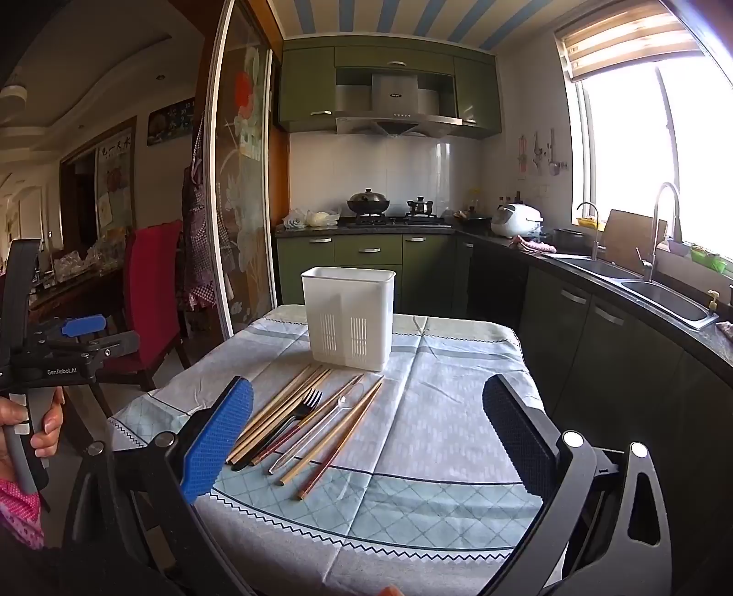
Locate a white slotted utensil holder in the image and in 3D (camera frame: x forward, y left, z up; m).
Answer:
(347,316), at (0.433, 0.025, -0.021)

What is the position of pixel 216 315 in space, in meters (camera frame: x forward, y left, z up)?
(1.437, 0.830, -0.073)

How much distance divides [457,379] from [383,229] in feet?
5.07

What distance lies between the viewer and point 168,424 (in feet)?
1.00

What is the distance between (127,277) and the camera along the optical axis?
0.75 m

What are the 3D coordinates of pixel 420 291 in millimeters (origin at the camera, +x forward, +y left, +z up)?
(2022, -407, 81)

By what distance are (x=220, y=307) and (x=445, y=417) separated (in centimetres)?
98.0

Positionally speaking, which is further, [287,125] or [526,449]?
[287,125]

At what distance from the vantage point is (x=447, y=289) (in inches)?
79.63

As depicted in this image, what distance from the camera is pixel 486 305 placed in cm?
149.7

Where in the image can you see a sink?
[664, 298]

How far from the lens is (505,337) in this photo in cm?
54.6

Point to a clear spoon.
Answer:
[320,426]

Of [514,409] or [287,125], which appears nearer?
[514,409]

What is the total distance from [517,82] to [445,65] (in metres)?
0.58

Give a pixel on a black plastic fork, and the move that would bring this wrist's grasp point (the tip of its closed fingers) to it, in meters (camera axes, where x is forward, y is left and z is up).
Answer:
(293, 417), offset (0.221, 0.096, -0.119)

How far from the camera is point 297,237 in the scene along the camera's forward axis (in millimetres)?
1830

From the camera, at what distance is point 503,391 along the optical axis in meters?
0.09

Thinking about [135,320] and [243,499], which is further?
[135,320]

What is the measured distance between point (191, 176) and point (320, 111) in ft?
3.59

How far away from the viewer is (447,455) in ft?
0.93

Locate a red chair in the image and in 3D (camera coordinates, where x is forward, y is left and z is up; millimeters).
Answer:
(151,293), at (940, 889, 37)
